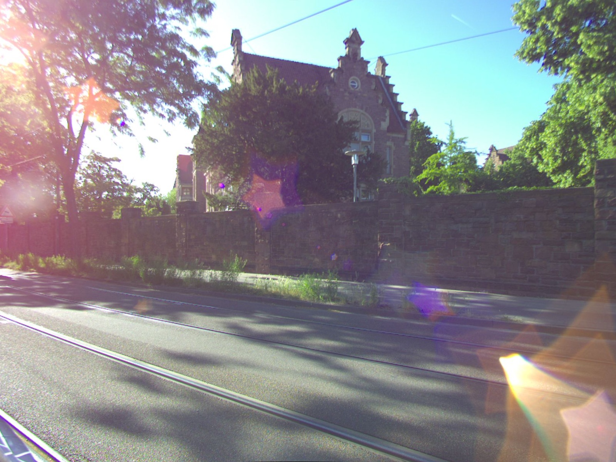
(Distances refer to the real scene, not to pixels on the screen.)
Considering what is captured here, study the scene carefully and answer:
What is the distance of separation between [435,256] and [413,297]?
59.4 inches

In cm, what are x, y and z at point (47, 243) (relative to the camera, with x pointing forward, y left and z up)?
(2548, 1767, -85)

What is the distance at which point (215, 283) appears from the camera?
973cm

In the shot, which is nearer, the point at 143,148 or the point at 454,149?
the point at 143,148

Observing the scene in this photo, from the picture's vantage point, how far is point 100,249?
2083 cm

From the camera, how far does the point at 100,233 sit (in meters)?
20.9

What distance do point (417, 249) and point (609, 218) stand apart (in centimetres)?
395

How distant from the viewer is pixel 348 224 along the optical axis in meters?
11.4

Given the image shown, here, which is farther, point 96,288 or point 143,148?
point 143,148

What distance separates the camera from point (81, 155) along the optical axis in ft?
49.1

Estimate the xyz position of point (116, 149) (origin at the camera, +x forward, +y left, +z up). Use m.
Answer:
(19.97, 10.14, 4.20)

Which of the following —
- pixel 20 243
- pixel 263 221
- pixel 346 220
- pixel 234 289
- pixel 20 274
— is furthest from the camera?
pixel 20 243

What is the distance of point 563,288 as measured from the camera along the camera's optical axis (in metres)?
8.19

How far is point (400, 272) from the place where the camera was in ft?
33.8

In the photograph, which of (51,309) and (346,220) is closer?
(51,309)

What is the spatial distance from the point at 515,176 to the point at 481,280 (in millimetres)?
69054

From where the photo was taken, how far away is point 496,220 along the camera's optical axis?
9.07 meters

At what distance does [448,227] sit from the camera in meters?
9.66

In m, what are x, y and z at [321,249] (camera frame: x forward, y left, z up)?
(11.95, -0.42, -0.55)

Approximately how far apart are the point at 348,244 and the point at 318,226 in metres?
1.18

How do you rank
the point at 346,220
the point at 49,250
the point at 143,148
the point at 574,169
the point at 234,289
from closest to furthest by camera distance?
the point at 234,289, the point at 346,220, the point at 574,169, the point at 143,148, the point at 49,250

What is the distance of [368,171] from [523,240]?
1158 cm

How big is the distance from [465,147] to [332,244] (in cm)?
4007
